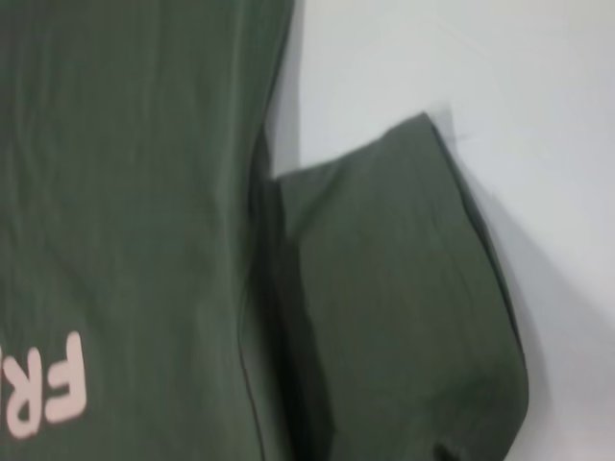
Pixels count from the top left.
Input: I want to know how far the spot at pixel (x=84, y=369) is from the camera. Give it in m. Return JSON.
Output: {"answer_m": 0.336}
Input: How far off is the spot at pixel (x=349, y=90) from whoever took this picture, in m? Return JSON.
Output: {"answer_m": 0.286}
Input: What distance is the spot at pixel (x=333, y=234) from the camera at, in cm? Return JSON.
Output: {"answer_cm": 27.2}
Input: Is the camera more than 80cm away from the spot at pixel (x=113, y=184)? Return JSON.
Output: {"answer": false}
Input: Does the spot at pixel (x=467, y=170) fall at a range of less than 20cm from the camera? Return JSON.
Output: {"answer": false}
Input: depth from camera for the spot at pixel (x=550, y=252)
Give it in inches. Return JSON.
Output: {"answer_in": 8.9}
